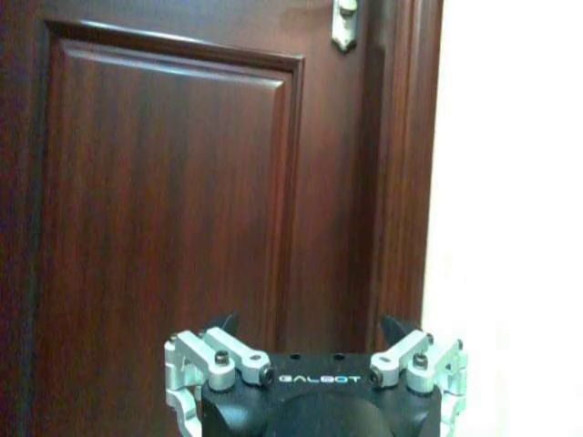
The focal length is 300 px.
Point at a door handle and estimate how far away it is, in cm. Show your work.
Position in the image: (341, 26)
Opposite edges: (333, 25), (356, 26)
Span in the image = sqrt((356 - 333)**2 + (26 - 25)**2) = 23 px
True span ~ 4.3 cm
Depth = focal length * true span / span in the image = 300 * 4.3 / 23 = 56.1 cm
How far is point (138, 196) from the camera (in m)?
0.508
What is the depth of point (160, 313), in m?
0.514
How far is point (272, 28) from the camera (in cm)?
52.8
